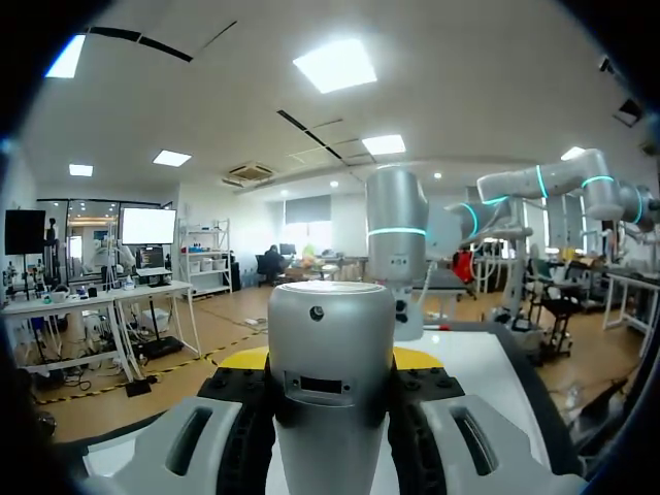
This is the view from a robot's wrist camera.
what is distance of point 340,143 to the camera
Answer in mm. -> Point 340,143 lies at roughly 3092 mm from the camera.
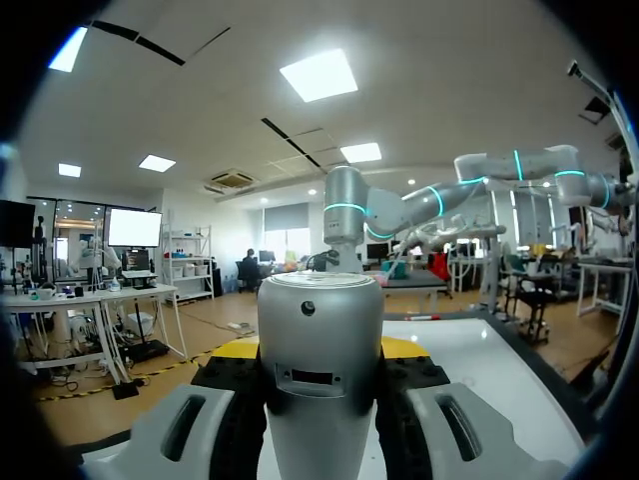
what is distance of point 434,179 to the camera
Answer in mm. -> Point 434,179 lies at roughly 4001 mm from the camera.
